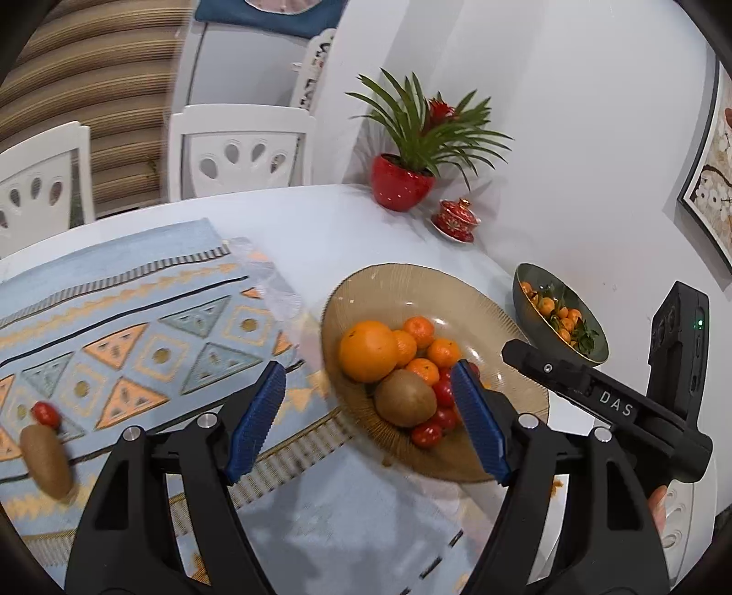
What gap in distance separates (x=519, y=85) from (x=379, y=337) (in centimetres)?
66.7

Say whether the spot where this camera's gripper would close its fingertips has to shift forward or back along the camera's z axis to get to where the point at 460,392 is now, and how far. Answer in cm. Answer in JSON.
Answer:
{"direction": "back", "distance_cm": 3.0}

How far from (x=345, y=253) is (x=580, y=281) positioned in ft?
1.747

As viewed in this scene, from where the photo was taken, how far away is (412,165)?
1.953ft

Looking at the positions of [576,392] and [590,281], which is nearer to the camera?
[576,392]

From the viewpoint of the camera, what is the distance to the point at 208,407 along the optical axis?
0.661ft

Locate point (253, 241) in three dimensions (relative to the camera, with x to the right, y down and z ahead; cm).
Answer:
(-17.2, -7.9, 40.3)

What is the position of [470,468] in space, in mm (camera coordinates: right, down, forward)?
(101, 169, 221)

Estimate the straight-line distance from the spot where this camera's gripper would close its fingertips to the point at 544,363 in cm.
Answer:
11.2

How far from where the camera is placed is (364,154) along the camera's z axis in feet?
2.202

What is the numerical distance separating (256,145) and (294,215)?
0.239 m

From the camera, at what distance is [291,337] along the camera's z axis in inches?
11.19

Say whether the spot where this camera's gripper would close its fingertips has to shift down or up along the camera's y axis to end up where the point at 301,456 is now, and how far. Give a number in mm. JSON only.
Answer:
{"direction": "down", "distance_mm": 99}

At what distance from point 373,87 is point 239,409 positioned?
0.617 meters

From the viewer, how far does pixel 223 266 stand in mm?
322

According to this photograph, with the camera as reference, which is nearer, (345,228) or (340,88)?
(345,228)

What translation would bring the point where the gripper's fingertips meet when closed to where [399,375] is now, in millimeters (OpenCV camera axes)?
(30, 39, 119)

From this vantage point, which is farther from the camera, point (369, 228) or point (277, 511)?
point (369, 228)

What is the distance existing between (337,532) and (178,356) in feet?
0.682

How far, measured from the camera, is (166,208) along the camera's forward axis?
0.392 meters

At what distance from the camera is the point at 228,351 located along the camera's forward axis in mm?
246

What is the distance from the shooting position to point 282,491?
0.570 feet

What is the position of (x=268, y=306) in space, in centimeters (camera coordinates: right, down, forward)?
(-10.8, 1.5, 30.2)

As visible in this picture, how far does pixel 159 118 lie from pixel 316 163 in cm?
112.6

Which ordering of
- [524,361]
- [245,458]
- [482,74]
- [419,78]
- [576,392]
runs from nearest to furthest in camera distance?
1. [245,458]
2. [576,392]
3. [524,361]
4. [482,74]
5. [419,78]

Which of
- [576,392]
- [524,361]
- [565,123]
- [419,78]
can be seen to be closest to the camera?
[576,392]

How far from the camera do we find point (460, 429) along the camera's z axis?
0.273 meters
